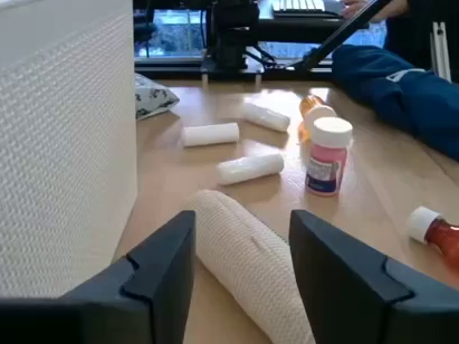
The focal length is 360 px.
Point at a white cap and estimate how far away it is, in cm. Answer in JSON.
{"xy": [419, 221], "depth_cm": 33.1}
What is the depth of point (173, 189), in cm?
42.0
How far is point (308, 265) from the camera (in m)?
0.089
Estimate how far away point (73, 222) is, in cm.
22.5
